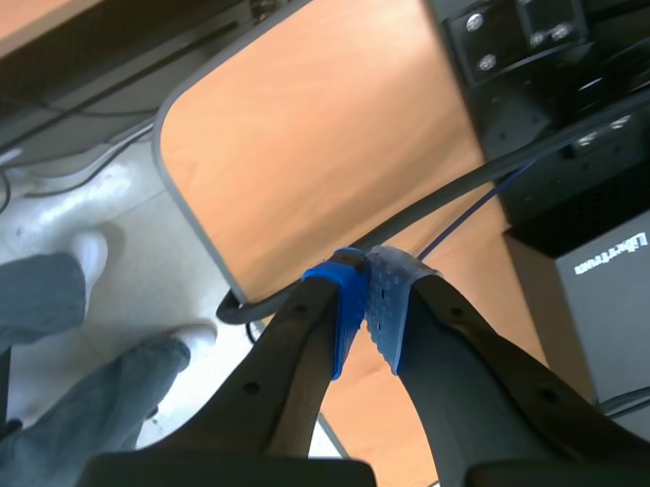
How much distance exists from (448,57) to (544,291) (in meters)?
0.21

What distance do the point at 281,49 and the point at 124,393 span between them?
2.482ft

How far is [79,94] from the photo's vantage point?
1.586ft

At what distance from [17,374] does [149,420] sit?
37.1 cm

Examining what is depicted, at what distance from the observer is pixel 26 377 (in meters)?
1.12

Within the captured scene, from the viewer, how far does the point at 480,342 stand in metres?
0.08

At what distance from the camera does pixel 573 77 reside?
1.078ft

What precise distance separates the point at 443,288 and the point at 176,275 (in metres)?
1.06

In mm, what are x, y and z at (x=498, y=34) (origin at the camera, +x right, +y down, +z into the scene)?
(129, -157, 311)

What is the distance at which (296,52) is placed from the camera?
313 mm

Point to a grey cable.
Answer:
(431, 206)

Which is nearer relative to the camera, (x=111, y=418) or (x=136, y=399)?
(x=111, y=418)

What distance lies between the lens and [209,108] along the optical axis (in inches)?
12.49

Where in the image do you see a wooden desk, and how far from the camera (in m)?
[316,148], 0.335 m

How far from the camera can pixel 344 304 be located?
11.1cm

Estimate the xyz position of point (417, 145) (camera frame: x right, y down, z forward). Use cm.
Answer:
(7.6, -8.1, 34.4)

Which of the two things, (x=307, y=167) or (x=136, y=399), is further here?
(x=136, y=399)

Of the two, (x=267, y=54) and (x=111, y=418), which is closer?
(x=267, y=54)

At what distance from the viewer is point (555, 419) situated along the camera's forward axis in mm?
61

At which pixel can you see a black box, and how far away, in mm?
(606, 276), 313 mm
